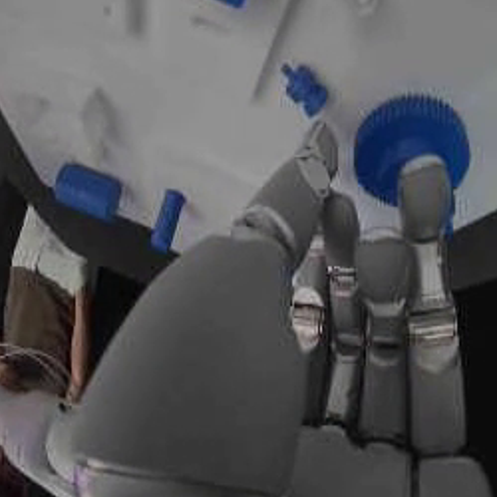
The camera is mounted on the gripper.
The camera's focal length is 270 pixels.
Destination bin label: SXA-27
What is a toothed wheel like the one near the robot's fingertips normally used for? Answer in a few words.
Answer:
Passing on rotation in a machine
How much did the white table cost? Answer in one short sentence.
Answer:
The photo doesn't show what the table cost, so I can't tell.
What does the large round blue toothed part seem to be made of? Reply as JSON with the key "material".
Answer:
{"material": "plastic"}
Tell me the actual length of the small blue peg at pixel (303, 88). Use cm.
Answer:
2.2 cm
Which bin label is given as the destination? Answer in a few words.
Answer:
SXA-27
